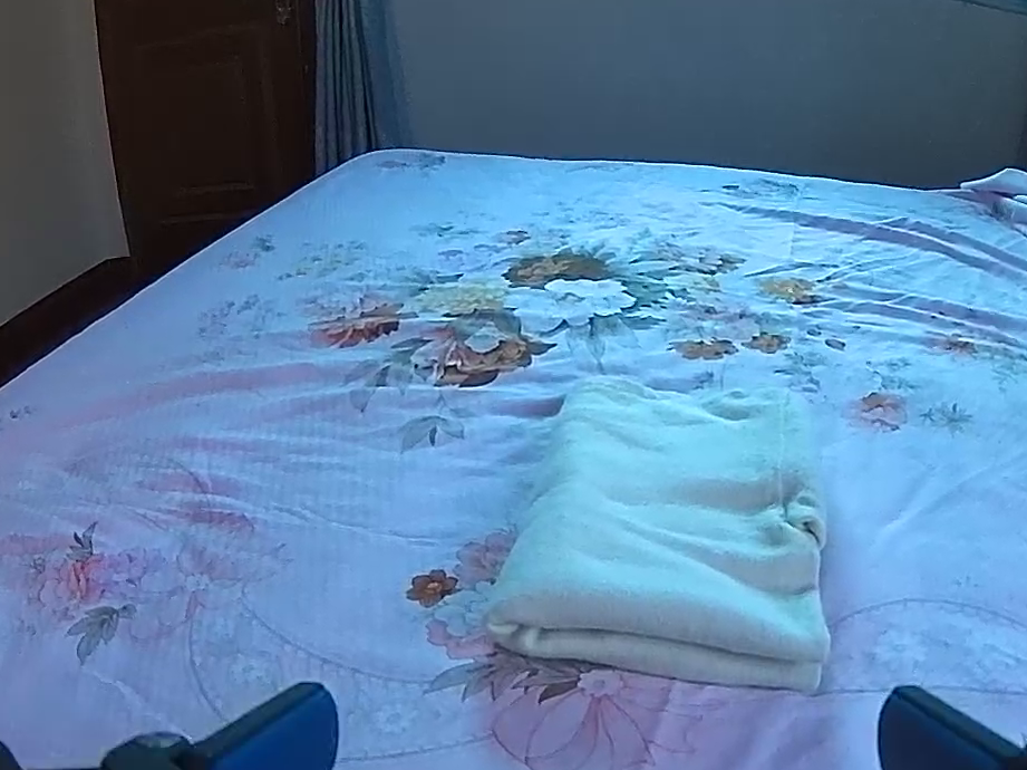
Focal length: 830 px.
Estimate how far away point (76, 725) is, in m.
0.395
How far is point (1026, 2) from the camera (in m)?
1.710
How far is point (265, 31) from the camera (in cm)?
201.0
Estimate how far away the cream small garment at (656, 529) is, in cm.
50.3
